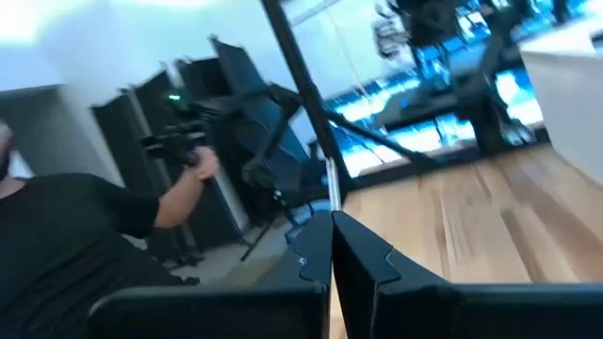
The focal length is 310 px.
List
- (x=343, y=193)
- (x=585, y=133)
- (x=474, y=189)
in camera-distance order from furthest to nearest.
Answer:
1. (x=343, y=193)
2. (x=474, y=189)
3. (x=585, y=133)

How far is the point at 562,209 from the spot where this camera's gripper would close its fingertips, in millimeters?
483

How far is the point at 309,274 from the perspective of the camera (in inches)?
2.47

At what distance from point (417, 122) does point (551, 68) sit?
2.501 feet

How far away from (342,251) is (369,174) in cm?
79.6

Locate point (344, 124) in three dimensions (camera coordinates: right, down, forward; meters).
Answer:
(0.096, -0.117, 0.799)

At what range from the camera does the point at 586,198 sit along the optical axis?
437 millimetres

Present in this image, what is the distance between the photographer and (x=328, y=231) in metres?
0.087

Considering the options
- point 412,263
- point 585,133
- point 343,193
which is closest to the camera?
point 412,263

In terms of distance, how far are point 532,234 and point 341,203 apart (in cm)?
46.2

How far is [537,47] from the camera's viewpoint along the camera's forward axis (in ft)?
1.540

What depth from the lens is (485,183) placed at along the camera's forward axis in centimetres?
60.0

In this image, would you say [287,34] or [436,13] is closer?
[436,13]

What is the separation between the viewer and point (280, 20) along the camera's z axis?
29.59 inches

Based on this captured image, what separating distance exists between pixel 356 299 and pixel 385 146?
760mm

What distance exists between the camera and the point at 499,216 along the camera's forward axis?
0.484 meters

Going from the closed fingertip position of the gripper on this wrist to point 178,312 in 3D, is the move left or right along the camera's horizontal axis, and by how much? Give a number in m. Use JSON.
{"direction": "left", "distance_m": 0.026}

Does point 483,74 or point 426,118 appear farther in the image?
point 426,118

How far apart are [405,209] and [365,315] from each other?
0.614 meters

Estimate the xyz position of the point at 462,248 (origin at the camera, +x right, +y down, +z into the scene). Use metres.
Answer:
(0.234, 0.119, 0.461)

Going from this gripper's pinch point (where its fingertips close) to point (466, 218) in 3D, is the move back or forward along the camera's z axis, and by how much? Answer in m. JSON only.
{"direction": "forward", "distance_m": 0.411}

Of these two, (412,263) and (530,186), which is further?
(530,186)

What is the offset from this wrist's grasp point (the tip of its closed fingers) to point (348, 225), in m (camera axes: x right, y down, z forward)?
(0.002, -0.002, -0.018)

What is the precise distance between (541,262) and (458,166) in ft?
1.282

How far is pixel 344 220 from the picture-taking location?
0.095m

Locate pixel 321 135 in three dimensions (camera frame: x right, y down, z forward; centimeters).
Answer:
(3.9, -9.3, 82.6)

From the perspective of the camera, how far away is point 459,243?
472mm
